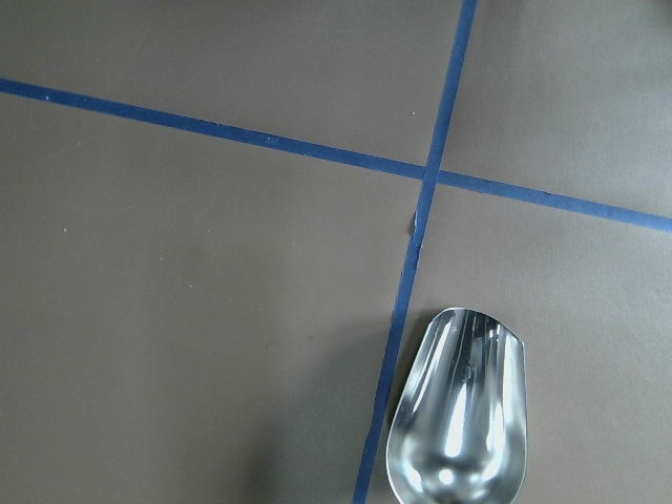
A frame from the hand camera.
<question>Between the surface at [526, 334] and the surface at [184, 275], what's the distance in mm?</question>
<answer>about 261 millimetres</answer>
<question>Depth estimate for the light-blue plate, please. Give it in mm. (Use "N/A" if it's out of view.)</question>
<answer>N/A</answer>
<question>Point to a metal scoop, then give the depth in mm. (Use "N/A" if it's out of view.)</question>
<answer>[457, 415], 352 millimetres</answer>
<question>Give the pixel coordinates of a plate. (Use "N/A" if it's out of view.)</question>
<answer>N/A</answer>
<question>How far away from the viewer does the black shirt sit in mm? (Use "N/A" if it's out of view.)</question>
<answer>N/A</answer>
